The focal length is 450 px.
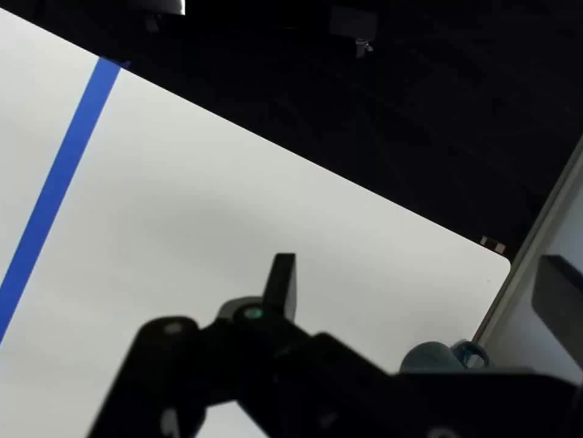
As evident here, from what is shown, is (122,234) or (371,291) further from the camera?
(371,291)

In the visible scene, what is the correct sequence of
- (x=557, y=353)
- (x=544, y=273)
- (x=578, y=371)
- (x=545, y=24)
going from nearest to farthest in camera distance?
1. (x=544, y=273)
2. (x=578, y=371)
3. (x=557, y=353)
4. (x=545, y=24)

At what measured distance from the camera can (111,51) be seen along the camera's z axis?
48.46 inches

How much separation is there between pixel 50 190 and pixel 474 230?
136.0 cm

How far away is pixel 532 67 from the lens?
1.42 m

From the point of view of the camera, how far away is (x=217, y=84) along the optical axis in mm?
1288

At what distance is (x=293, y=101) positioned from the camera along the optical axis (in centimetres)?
133.3

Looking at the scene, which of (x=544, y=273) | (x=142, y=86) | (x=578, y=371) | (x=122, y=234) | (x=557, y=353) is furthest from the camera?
(x=557, y=353)

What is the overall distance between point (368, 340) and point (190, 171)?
34.9 centimetres

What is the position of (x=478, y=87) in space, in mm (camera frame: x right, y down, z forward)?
(612, -430, 1411)

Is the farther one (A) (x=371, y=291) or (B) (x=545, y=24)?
(B) (x=545, y=24)

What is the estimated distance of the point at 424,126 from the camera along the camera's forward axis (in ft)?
4.64

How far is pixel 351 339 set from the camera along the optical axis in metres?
0.65

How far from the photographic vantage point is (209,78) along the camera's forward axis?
4.200 ft

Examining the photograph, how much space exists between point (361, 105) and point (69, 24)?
81.6 cm

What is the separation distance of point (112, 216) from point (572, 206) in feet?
4.91

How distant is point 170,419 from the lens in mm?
84

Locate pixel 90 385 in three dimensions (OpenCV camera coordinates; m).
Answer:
(-0.259, 0.217, 0.602)

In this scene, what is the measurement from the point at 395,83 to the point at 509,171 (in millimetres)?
522

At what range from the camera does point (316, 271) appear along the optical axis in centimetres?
61.5

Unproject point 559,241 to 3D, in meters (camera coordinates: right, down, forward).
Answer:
(0.924, 0.079, 1.465)

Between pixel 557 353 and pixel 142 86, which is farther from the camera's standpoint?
pixel 557 353

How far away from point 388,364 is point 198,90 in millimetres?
941
